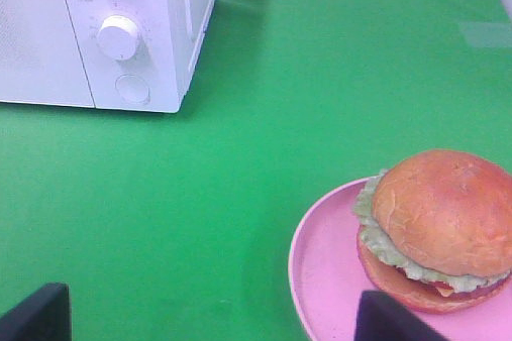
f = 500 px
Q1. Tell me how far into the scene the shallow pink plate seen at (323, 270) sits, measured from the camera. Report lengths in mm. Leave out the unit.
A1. 375

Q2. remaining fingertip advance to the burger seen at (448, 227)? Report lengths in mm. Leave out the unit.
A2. 162

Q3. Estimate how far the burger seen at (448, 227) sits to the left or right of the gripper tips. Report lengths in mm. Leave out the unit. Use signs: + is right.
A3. 136

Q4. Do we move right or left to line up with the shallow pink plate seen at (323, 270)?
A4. right

